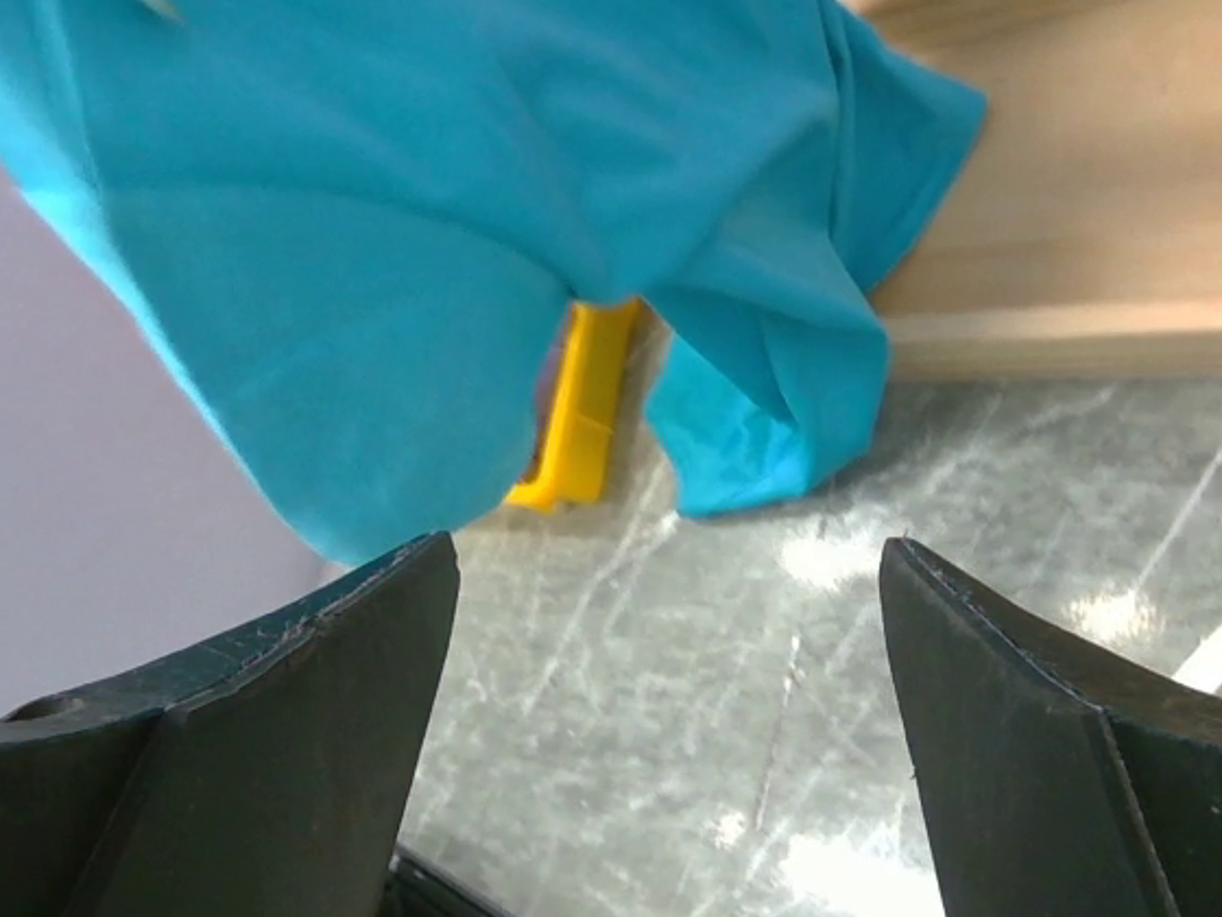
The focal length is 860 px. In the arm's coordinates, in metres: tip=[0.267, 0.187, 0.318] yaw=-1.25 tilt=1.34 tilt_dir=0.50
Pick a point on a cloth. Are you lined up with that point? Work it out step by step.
Cloth: pixel (350, 182)
Spot straight below the gripper: (1115, 717)
Error right in the image ≈ -0.100 m
Error up in the image ≈ 0.122 m
Image right, in the arm's axes = (cos(yaw), sin(yaw)) = (cos(-1.25), sin(-1.25)) = (0.315, -0.949)
Image up, in the arm's axes = (-sin(yaw), cos(yaw)) = (0.949, 0.315)
Move = error right × image right + error up × image up = -0.100 × (0.315, -0.949) + 0.122 × (0.949, 0.315) = (0.084, 0.133) m
New position = tip + move = (0.267, 0.187) + (0.084, 0.133) = (0.351, 0.320) m
Distance to move = √(0.084² + 0.133²) = 0.157 m
Lined up (within 0.02 m)? 0.157 ≥ 0.02, so no
